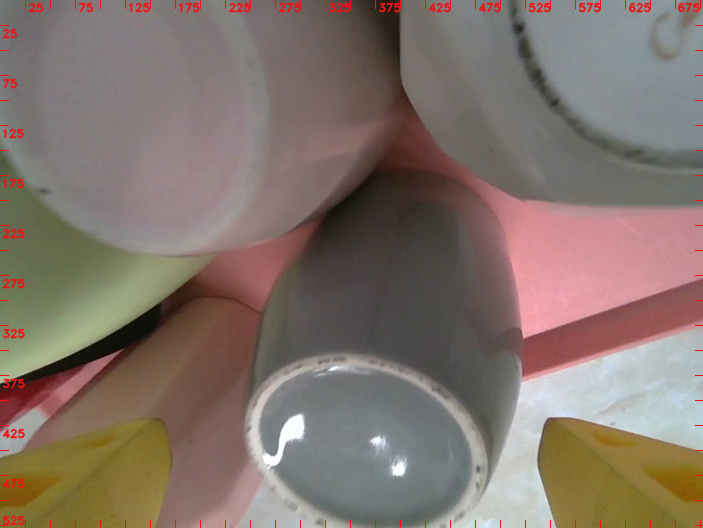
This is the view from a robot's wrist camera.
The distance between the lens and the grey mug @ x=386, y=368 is 8.3 centimeters.
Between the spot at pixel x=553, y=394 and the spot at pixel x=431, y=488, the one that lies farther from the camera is the spot at pixel x=553, y=394.
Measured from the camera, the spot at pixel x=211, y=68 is 6.7 centimeters away.
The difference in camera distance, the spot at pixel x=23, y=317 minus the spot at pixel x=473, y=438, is 2.0 centimeters.
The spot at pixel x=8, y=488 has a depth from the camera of 6.9 centimeters.
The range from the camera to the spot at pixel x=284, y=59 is 7.1 centimeters.
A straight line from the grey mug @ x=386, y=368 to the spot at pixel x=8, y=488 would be 6.4 centimeters long.
